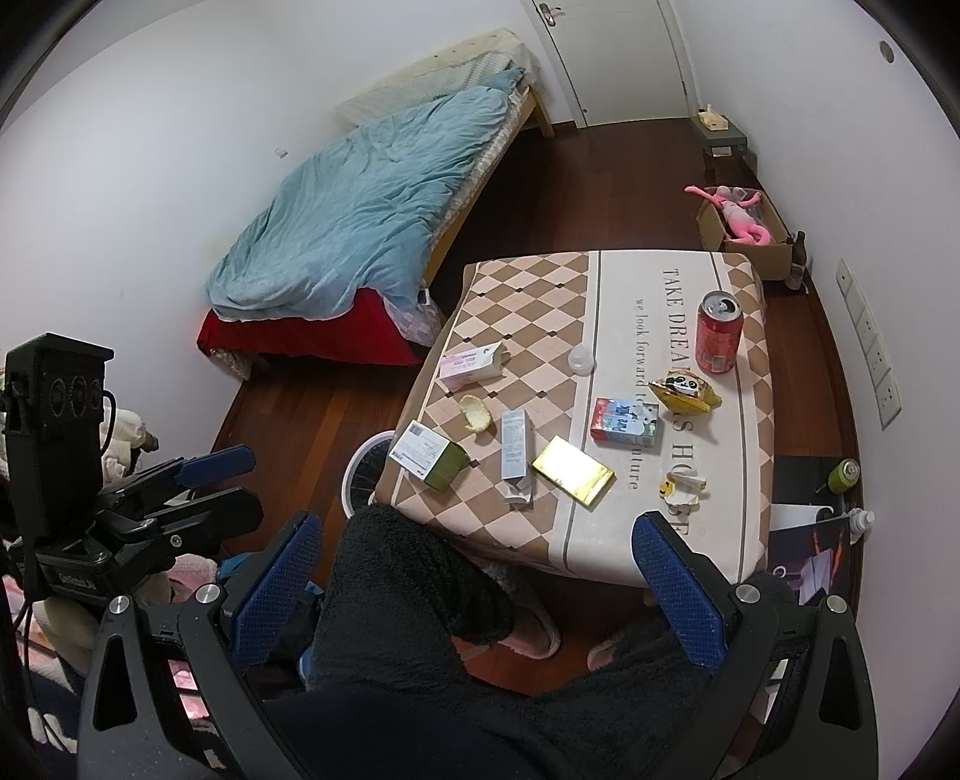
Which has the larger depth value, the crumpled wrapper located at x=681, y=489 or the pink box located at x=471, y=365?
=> The pink box
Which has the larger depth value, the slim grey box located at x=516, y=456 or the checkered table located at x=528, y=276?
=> The checkered table
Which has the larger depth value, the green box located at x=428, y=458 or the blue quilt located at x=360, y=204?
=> The blue quilt
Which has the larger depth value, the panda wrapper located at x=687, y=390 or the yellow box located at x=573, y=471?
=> The yellow box
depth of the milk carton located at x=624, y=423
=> 53.4cm
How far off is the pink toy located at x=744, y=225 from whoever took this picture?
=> 89.7cm
